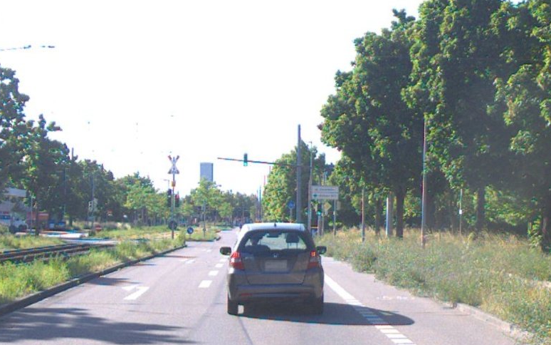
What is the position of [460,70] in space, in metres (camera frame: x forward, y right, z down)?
(37.14, 6.00, -3.15)

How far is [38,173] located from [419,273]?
174 ft

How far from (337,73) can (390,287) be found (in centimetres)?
4583

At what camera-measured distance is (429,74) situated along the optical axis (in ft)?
123

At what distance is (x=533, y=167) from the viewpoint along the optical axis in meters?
39.0

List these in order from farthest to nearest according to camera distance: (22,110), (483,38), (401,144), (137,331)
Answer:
(22,110) > (401,144) > (483,38) > (137,331)

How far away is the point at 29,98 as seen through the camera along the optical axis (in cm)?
6463

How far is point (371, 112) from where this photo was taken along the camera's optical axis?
191 ft

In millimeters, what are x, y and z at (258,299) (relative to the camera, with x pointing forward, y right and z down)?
(18783, -276, 1986)

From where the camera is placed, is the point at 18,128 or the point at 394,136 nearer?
the point at 394,136

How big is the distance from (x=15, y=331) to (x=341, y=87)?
46720 millimetres

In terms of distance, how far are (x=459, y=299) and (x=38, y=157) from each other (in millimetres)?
57759

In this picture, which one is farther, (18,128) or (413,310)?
(18,128)

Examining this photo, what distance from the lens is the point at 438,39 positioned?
35836 millimetres

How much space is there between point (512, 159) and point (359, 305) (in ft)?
55.2

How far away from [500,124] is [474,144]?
3.14 meters

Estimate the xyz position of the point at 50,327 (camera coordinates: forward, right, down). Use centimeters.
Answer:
(1685, -326, 215)

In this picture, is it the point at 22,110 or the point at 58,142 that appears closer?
the point at 22,110

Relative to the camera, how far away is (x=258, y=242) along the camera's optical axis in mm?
20604

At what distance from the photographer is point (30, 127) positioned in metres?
75.3

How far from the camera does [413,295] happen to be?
23926 mm

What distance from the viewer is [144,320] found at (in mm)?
18258

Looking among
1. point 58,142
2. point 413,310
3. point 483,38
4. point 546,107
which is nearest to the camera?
point 413,310
